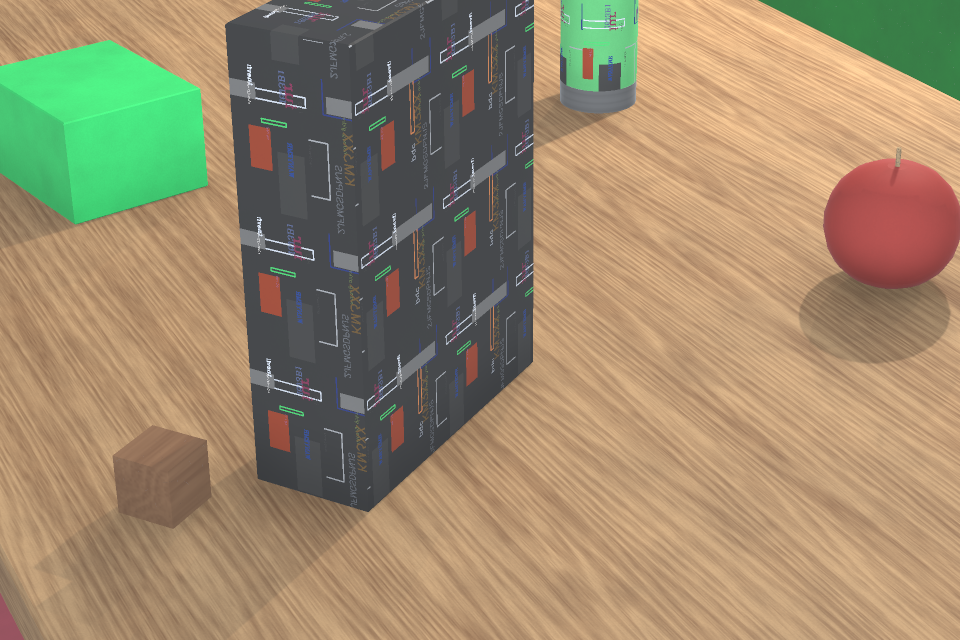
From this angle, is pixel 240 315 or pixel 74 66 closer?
pixel 240 315

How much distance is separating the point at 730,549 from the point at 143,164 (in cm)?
47.1

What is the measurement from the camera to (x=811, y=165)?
121.5 centimetres

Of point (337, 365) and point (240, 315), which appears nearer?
point (337, 365)

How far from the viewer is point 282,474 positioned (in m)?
0.894

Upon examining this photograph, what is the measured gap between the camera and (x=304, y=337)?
0.853 meters

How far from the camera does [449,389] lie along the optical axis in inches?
36.27

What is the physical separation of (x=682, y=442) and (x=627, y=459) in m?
0.030

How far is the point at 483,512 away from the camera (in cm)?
87.8

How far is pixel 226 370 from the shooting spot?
0.994m

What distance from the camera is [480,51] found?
87.6cm

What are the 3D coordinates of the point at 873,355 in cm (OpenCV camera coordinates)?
(19.6, 1.8, 100.1)

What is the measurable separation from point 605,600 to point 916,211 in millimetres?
318

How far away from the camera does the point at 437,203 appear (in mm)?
872

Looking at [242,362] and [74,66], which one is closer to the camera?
[242,362]

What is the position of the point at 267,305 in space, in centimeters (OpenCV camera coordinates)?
(-9.0, -0.6, 85.6)

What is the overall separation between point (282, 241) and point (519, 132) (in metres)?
0.145

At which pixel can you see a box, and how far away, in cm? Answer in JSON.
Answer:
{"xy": [99, 131], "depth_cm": 113.6}
